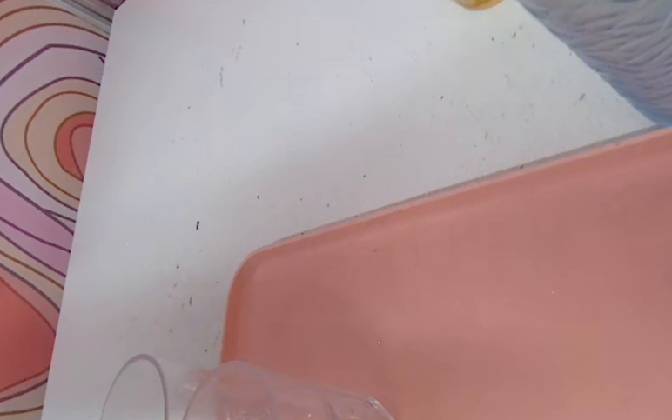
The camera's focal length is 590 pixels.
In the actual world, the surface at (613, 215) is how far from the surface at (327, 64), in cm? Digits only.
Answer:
27.2
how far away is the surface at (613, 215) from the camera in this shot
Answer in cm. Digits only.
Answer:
25.2
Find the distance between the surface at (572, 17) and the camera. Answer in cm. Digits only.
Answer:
17.7
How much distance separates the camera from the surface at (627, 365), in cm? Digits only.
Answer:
22.6
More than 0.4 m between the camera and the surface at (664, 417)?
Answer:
no
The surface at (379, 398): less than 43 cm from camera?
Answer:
yes
